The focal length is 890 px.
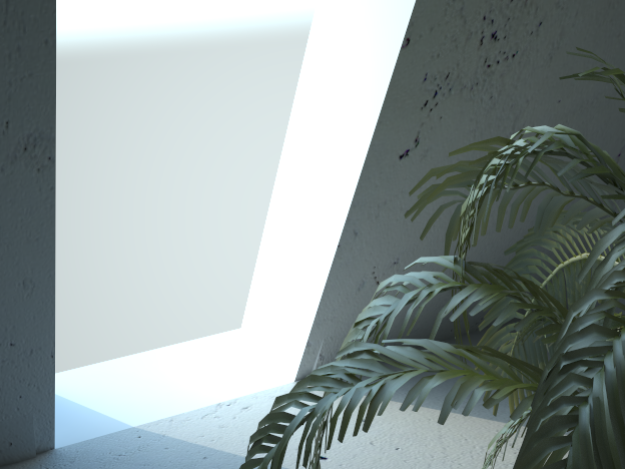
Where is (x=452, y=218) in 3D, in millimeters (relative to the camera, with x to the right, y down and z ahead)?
(200, -22, 1268)

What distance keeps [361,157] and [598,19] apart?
0.60 meters

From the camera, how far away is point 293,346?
2.45m

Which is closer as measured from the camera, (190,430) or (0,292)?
(0,292)

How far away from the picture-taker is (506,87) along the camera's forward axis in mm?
1955

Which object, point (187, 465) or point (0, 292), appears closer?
point (0, 292)

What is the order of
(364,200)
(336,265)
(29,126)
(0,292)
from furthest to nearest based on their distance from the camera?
(336,265)
(364,200)
(0,292)
(29,126)

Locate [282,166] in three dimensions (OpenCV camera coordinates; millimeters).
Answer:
(-77, -176, 2304)

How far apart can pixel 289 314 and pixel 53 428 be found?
68cm

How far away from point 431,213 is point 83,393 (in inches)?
42.3

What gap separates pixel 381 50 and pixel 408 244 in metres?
0.61

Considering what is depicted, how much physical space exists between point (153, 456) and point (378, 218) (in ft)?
2.54

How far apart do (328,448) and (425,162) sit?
121 cm

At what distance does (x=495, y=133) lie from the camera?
6.76 feet

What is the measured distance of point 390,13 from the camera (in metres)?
1.73

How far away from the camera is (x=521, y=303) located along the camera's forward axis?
40.1 inches

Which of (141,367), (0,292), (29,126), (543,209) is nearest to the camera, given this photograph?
(543,209)

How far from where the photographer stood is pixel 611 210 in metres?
1.10

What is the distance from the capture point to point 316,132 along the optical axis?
2.10 metres

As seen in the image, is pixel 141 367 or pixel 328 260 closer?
pixel 328 260

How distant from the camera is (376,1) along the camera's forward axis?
69.6 inches

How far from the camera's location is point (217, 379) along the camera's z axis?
2.51 meters

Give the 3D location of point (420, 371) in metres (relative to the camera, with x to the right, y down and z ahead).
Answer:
(0.11, 0.14, 0.94)
